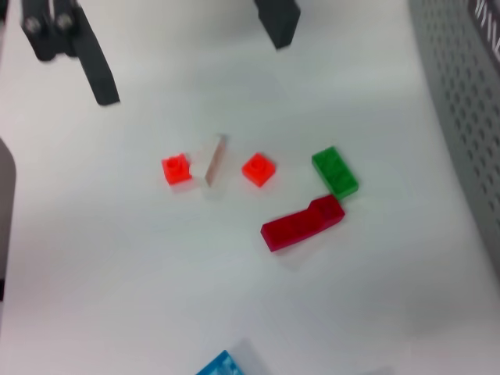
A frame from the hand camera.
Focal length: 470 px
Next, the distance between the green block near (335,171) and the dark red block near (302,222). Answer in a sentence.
Going straight from the green block near (335,171) to the dark red block near (302,222) covers 3.9 centimetres.
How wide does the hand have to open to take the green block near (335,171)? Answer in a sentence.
The span of the green block near (335,171) from edge to edge is 1.7 centimetres.
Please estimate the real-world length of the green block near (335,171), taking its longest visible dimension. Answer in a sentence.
The estimate for the length of the green block near (335,171) is 3.3 centimetres.
